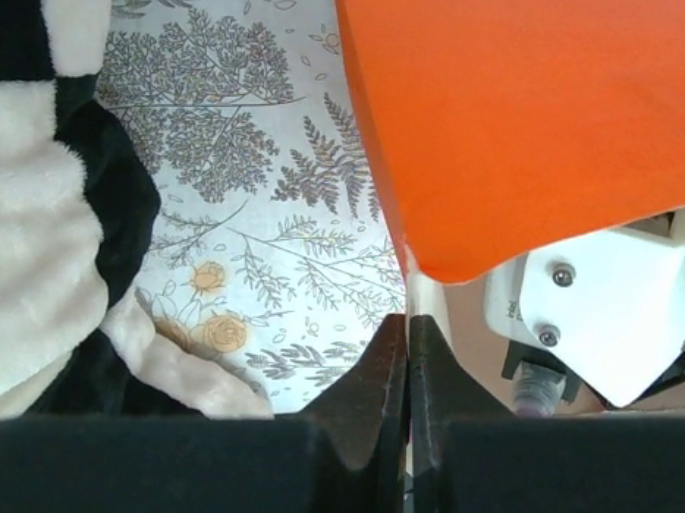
distant one of the surface at column 486, row 69, the surface at column 60, row 208: the surface at column 60, row 208
the surface at column 622, row 204 observed depth: 128 millimetres
estimated 3D distance, the surface at column 198, row 346 to the surface at column 622, row 204: 334 millimetres
the surface at column 60, row 208 / the surface at column 109, row 330 distance: 79 millimetres
the surface at column 198, row 346 z-depth: 419 millimetres
the surface at column 109, row 330 depth estimate: 352 millimetres
